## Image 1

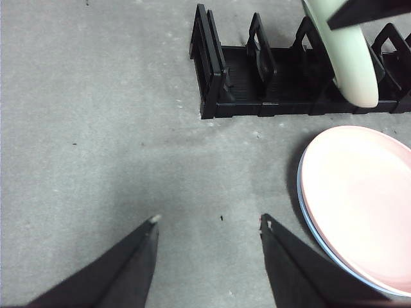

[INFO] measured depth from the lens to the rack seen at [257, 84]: 404 mm
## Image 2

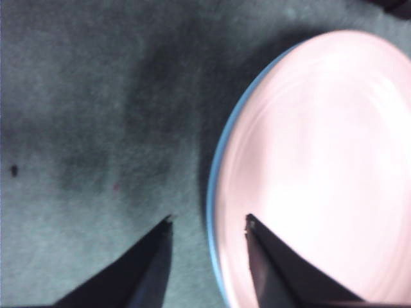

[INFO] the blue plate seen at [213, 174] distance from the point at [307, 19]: 126 mm
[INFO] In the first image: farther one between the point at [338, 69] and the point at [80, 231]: the point at [338, 69]
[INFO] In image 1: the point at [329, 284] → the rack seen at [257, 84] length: 357 mm
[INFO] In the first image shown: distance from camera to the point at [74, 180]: 303 mm
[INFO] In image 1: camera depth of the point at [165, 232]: 294 mm
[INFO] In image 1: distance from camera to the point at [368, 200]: 354 mm
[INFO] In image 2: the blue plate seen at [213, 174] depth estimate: 141 mm
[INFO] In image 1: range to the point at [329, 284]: 73 mm
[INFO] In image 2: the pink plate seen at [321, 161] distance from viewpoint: 187 mm
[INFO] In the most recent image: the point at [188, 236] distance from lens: 161 mm
